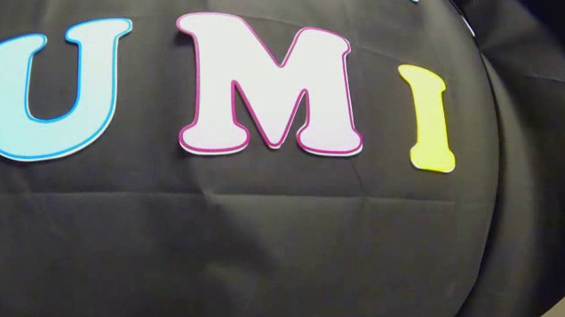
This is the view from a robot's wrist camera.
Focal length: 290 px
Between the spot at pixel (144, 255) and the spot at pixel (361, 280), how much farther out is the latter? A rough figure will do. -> approx. 12 centimeters
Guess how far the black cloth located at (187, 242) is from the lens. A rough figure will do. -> approx. 46 centimeters
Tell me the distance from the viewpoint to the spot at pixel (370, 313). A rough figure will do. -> approx. 56 centimeters
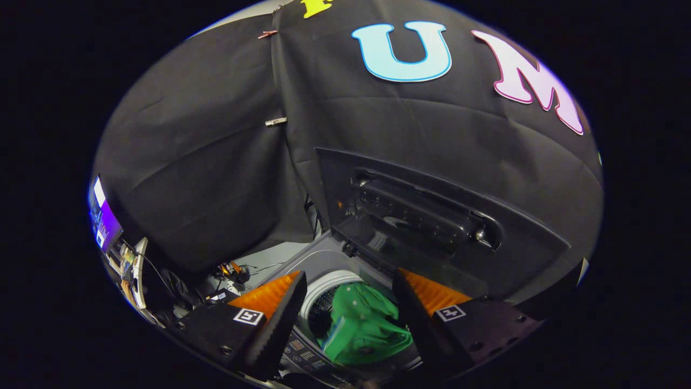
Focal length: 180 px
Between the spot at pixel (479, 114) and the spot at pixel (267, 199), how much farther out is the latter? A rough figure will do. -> approx. 67 centimeters
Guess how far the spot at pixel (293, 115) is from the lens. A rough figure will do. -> approx. 75 centimeters
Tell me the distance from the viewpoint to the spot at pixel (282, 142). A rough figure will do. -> approx. 88 centimeters
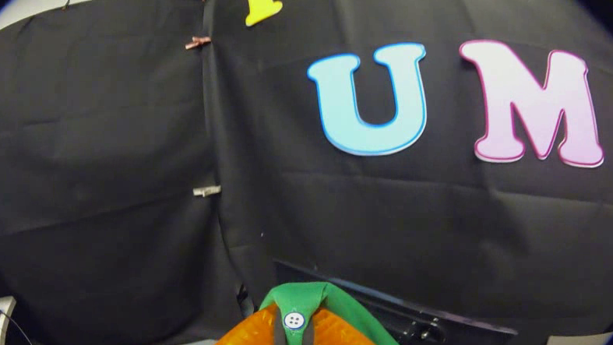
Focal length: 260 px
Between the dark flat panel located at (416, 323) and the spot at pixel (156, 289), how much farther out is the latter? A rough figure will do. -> approx. 61 centimeters
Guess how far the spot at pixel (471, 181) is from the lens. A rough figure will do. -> approx. 50 centimeters
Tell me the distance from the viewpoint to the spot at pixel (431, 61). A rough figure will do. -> approx. 50 centimeters
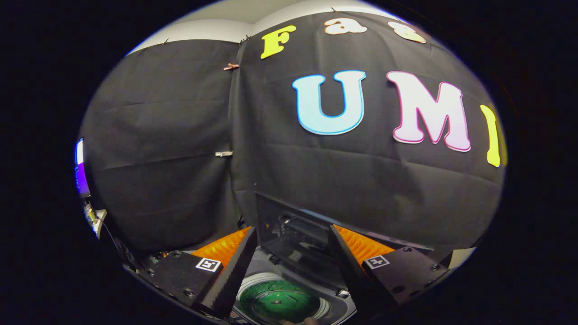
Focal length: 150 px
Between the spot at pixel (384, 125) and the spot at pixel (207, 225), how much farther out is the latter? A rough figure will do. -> approx. 46 centimeters
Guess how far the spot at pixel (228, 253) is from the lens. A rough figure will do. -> approx. 9 centimeters
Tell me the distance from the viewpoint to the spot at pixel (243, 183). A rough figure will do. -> approx. 94 centimeters
